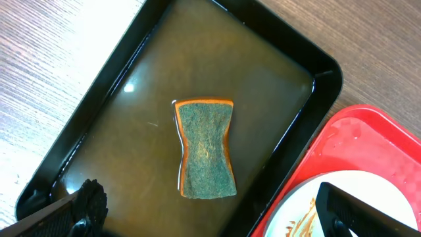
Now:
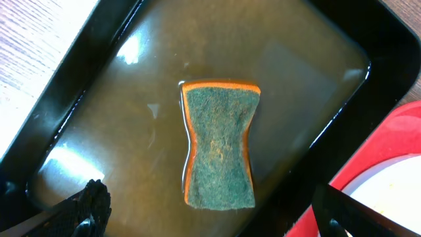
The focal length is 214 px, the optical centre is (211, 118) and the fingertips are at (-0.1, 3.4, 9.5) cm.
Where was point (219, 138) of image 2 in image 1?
[204, 140]
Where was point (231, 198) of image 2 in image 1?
[217, 188]
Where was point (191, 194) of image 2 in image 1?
[185, 187]
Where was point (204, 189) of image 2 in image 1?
[196, 182]
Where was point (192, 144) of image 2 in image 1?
[185, 148]
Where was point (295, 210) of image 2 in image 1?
[268, 195]
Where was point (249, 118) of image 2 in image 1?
[226, 124]
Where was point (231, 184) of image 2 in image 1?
[217, 177]
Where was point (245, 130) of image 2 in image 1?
[224, 134]
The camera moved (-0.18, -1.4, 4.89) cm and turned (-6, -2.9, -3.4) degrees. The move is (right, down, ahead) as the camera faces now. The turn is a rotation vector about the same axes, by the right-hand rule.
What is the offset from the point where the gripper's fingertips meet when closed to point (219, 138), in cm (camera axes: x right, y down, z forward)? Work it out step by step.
Same point in image 1: (204, 140)
Lens distortion: small
With the camera's turn undone = (204, 140) rotated by (6, 2.9, 3.4) degrees = (214, 117)
Disparity in y = 117 - 138 = -21 px
Pixels from centre = 117 - 118 = -1 px
Depth = (focal length × move down - pixels from centre × move ahead) / disparity = (214 × (-1.4) - (-1) × 4.89) / (-21) = (-299.6 - (-4.89)) / (-21) = -294.71 / (-21) = 14.0 cm
Right of the camera = (x - centre x) × depth / focal length = (219 - 211) × 14.0 / 214 = 0.5 cm
Down from the camera = (y - centre y) × depth / focal length = (138 - 118) × 14.0 / 214 = 1.3 cm
Offset = (right, down, depth) - fingertips = (0.5, 1.3, 14.0) - (-0.1, 3.4, 9.5) = (0.6, -2.1, 4.5) cm
Between the fingers? no
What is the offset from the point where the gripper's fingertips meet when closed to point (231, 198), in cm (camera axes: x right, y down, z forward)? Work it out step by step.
Same point in image 1: (217, 188)
Lens distortion: small
With the camera's turn undone = (217, 188) rotated by (6, 2.9, 3.4) degrees = (224, 165)
Disparity in y = 165 - 198 = -33 px
Pixels from centre = 165 - 118 = 47 px
Depth = (focal length × move down - pixels from centre × move ahead) / disparity = (214 × (-1.4) - 47 × 4.89) / (-33) = (-299.6 - 229.83) / (-33) = -529.43 / (-33) = 16.0 cm
Right of the camera = (x - centre x) × depth / focal length = (231 - 211) × 16.0 / 214 = 1.5 cm
Down from the camera = (y - centre y) × depth / focal length = (198 - 118) × 16.0 / 214 = 6.0 cm
Offset = (right, down, depth) - fingertips = (1.5, 6.0, 16.0) - (-0.1, 3.4, 9.5) = (1.6, 2.6, 6.5) cm
Between the fingers? no
